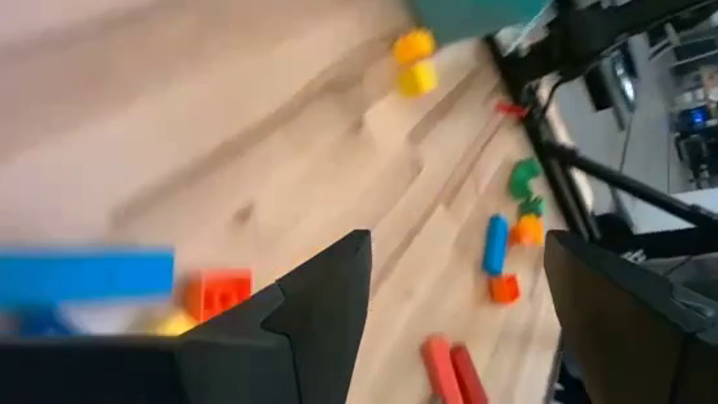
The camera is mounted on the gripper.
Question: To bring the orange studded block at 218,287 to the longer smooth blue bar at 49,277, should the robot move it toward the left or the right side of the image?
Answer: Left

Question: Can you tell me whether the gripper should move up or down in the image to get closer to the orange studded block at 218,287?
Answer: Down

